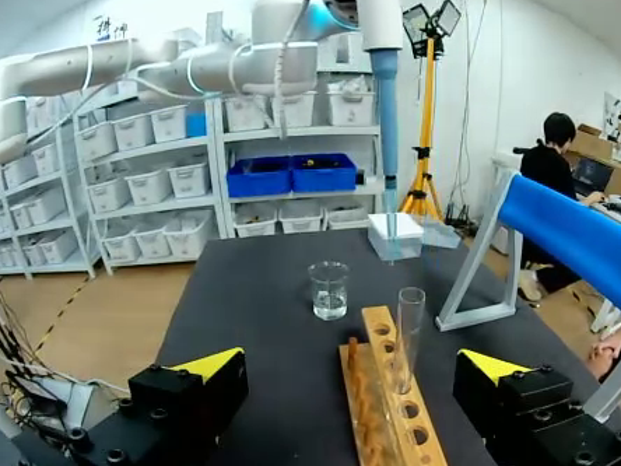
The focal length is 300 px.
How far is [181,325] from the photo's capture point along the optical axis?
0.49 m

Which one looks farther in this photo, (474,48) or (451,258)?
(474,48)

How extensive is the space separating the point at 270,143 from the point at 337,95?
0.83m

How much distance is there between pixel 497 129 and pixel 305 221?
6.782ft

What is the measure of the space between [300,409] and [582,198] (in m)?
1.96

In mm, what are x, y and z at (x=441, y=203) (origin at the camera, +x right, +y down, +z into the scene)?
(1231, -293, 2602)

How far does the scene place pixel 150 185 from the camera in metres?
1.87

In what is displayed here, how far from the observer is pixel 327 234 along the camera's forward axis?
802 mm

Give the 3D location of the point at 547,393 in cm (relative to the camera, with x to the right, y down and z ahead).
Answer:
(6.9, 4.8, 5.6)

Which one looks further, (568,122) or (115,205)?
(115,205)

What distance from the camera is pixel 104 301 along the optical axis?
178.3 centimetres

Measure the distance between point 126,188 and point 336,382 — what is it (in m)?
2.30

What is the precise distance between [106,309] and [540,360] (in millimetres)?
2315

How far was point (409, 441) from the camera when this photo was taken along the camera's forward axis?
201 millimetres

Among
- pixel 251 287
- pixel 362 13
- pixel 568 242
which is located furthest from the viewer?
pixel 251 287

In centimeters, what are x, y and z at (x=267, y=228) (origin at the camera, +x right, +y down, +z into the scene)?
(-30.2, -3.1, 207.3)

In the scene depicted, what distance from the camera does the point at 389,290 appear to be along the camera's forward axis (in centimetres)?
55.5

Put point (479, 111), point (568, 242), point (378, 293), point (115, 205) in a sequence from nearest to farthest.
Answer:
point (568, 242) → point (378, 293) → point (115, 205) → point (479, 111)

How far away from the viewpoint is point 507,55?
2021mm

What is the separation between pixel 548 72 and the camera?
2.05 m

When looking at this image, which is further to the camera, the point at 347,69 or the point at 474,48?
the point at 474,48

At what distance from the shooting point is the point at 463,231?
8.203 feet

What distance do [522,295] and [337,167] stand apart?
1.59m
